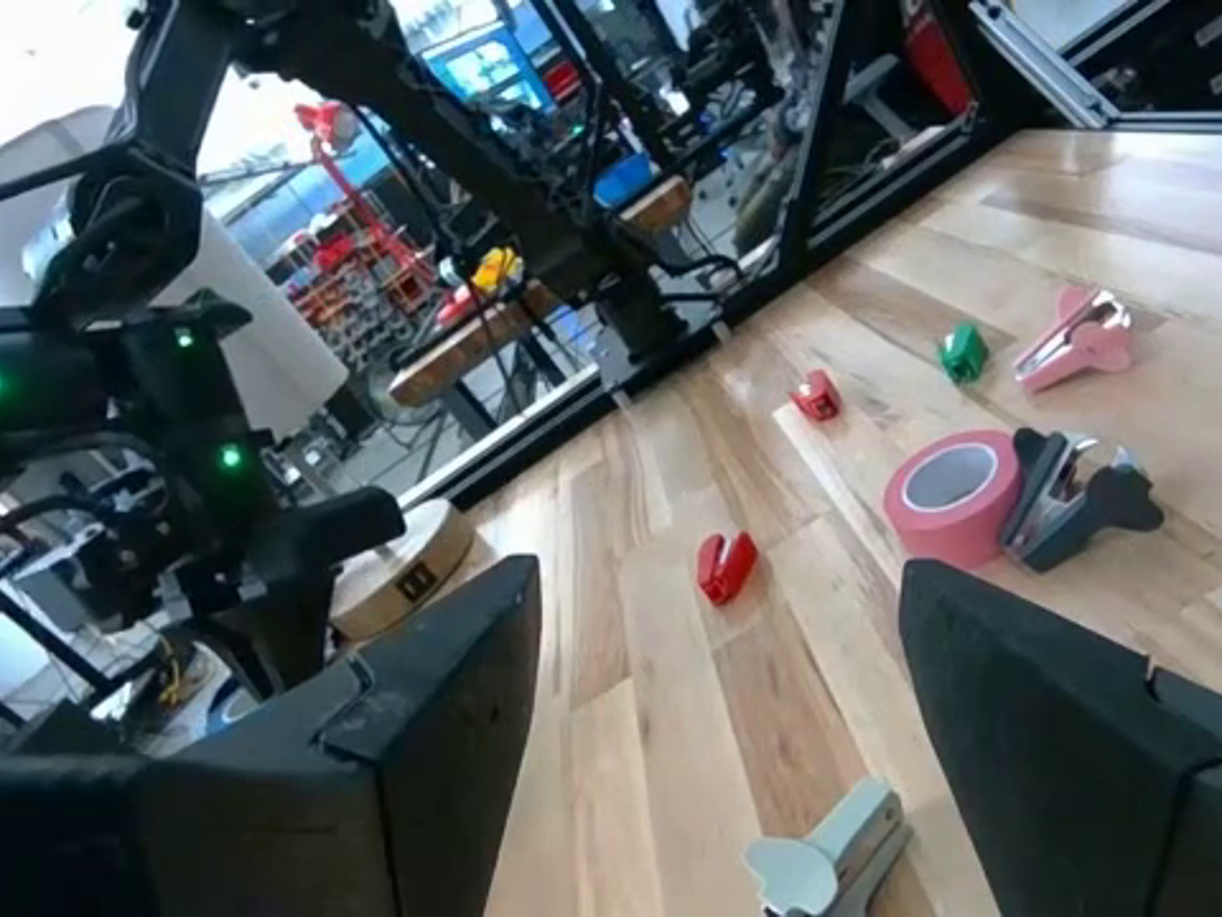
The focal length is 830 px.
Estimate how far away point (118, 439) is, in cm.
37.2
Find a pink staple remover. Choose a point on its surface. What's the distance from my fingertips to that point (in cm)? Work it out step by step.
Where the fingertips would meet: at (731, 611), depth: about 11.0 cm
Pink staple remover: at (1088, 340), depth: about 37.9 cm
Forward = object depth - fingertip depth = 37.9 - 11.0 = 26.9 cm
Right of the fingertips: about 19.0 cm
Down from the fingertips: about -7.8 cm
Straight-line distance = sqrt(forward^2 + right^2 + down^2) = sqrt(26.9^2 + 19.0^2 + (-7.8)^2) = 33.8 cm
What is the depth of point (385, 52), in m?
0.561
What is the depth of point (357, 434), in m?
5.066
